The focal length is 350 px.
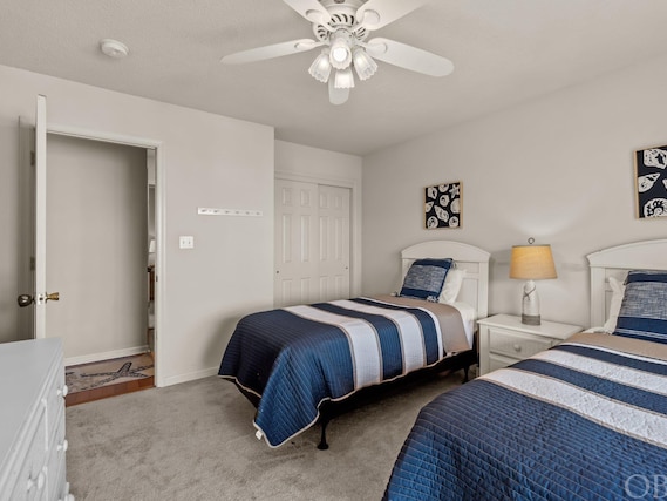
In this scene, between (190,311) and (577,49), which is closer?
(577,49)

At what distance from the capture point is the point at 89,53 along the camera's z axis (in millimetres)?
2299

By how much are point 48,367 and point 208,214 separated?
2.15 metres

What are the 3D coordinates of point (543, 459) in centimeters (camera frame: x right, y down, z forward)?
(55, 54, 90)

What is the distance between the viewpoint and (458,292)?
336 centimetres

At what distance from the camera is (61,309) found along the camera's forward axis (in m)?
3.63

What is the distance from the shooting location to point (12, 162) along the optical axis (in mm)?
2511

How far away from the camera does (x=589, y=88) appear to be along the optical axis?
2.55m

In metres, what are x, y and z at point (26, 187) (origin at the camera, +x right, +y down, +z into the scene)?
(-2.14, -0.44, 2.57)

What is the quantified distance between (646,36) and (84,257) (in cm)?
489

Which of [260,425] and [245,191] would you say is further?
[245,191]

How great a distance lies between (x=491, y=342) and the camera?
8.98 ft

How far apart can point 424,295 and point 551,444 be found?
231 centimetres

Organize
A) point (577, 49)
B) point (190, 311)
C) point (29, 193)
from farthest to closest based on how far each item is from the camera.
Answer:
point (190, 311)
point (29, 193)
point (577, 49)

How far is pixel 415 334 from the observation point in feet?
8.33

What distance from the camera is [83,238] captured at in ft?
12.2

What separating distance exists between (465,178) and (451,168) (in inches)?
8.3

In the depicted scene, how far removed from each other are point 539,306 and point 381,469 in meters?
1.86

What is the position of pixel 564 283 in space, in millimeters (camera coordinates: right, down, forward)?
(1819, 258, 2709)

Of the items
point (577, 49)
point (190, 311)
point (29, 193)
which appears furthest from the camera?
point (190, 311)

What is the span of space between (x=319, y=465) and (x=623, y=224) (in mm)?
2528

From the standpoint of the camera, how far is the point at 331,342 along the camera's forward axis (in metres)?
2.16
